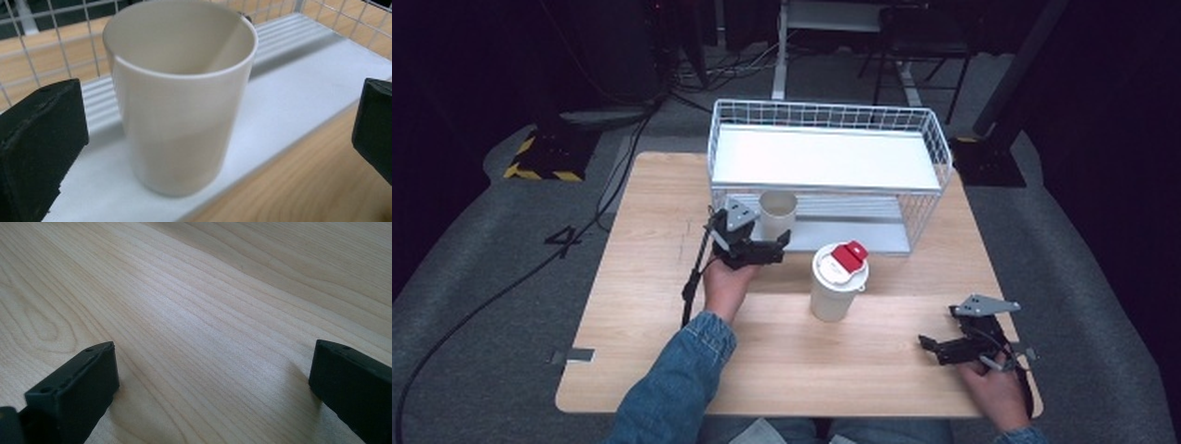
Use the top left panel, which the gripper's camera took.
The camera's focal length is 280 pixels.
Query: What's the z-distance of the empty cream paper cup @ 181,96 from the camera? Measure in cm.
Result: 11.5 cm from the camera.
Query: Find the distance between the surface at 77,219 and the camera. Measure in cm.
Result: Estimated at 16.7 cm.
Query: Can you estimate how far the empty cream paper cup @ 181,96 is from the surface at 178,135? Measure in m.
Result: They're about 0.026 m apart.
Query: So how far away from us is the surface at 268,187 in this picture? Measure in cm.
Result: About 20.6 cm from the camera.
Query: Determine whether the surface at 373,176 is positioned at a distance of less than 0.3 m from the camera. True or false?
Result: true
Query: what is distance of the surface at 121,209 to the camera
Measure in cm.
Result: The surface at 121,209 sits about 17.2 cm away.
